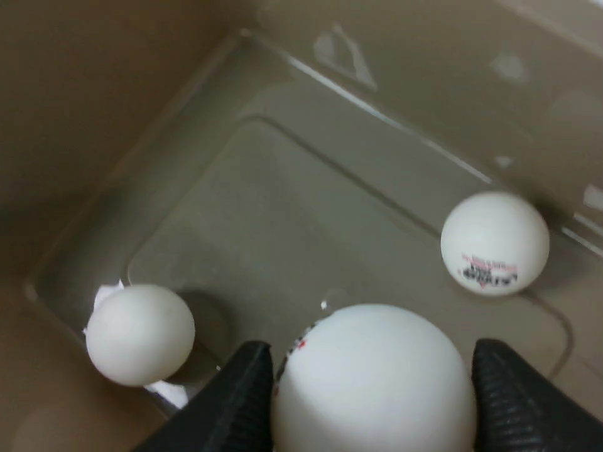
Of the spot at (380, 22) and the spot at (309, 238), which is a longer way from the camera?

the spot at (309, 238)

If I'm looking through this camera, how far away is the spot at (251, 95)? Roughly is fine. Say it as you would aloud.

twenty-seven centimetres

Compute the norm of the vector from the spot at (191, 349) to the spot at (309, 238). Roughly is fine. Say it as you would aloud.

seven centimetres

Camera-to-spot at (56, 292) range? Roughly is fine. Say it as you would aloud.

twenty-seven centimetres

